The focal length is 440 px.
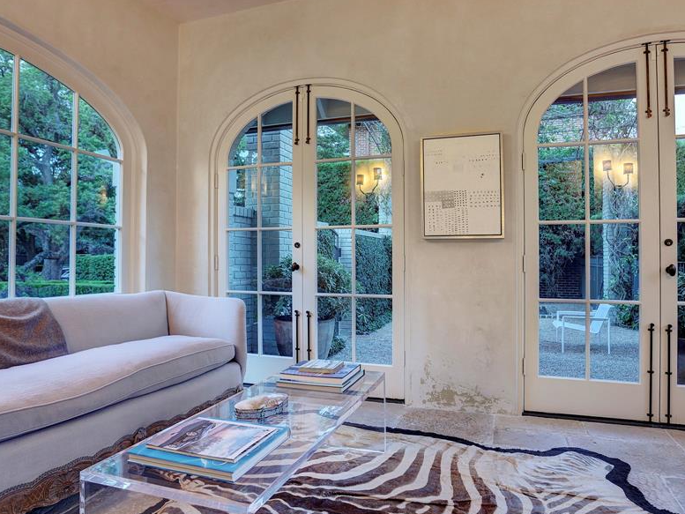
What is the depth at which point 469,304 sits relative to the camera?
9.44 feet

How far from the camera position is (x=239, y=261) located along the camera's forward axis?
360 cm

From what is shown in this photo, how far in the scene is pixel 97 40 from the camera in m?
3.13

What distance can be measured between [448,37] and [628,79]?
116 centimetres

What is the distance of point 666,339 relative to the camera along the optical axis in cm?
253

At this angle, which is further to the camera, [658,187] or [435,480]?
[658,187]

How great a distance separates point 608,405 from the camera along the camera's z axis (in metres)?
2.62

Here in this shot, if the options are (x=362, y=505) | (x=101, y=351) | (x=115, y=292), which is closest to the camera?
(x=362, y=505)

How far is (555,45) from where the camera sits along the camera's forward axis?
9.04 ft

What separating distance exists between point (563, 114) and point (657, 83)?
53 centimetres

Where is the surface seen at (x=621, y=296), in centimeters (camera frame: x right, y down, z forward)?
(172, 24, 264)

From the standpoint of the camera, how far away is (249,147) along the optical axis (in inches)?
141

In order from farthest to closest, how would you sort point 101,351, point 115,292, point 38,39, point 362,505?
point 115,292
point 38,39
point 101,351
point 362,505

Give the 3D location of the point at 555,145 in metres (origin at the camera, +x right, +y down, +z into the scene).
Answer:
(1.36, -0.71, 2.76)

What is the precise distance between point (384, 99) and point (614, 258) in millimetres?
1838

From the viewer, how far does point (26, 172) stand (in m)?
2.74

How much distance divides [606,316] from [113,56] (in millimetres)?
3745

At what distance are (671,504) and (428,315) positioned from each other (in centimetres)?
159

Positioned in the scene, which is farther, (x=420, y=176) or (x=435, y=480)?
(x=420, y=176)

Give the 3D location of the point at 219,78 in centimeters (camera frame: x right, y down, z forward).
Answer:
(-98, -143, 365)

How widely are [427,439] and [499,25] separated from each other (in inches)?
103

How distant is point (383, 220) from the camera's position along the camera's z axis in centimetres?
316
